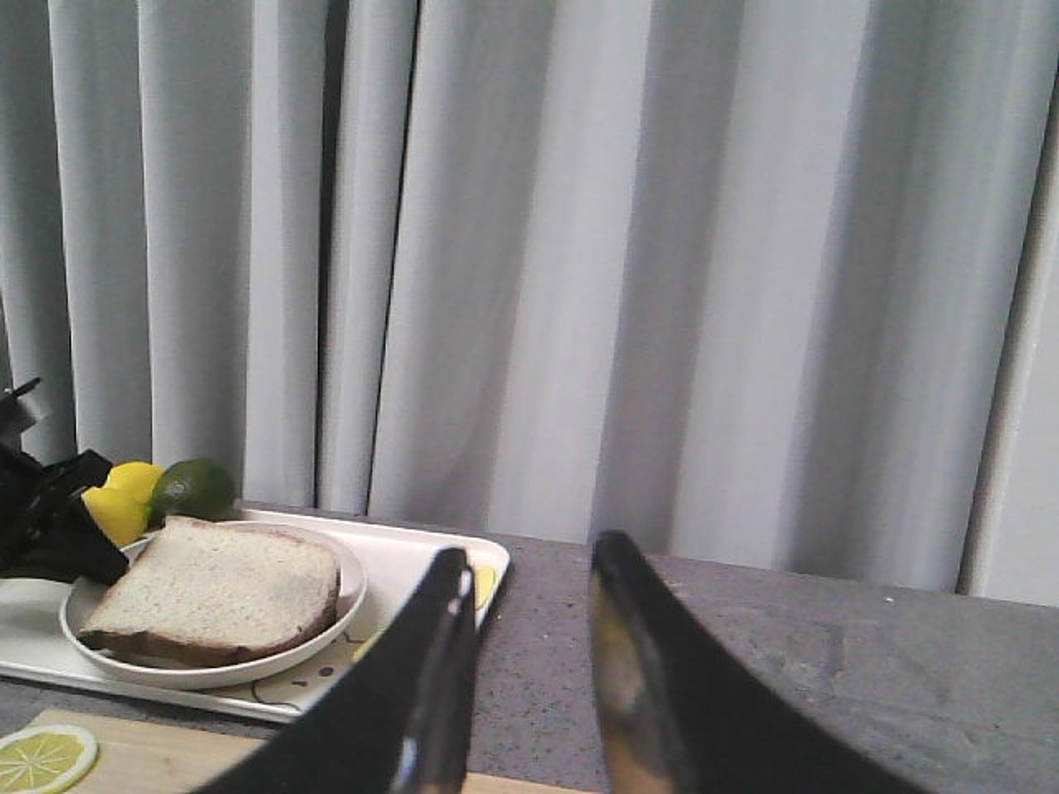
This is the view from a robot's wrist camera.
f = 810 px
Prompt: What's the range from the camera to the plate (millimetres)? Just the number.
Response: 491

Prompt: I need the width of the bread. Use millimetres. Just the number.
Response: 144

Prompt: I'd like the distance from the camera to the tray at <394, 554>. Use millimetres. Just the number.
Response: 707

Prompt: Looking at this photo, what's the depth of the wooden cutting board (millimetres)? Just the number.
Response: 431

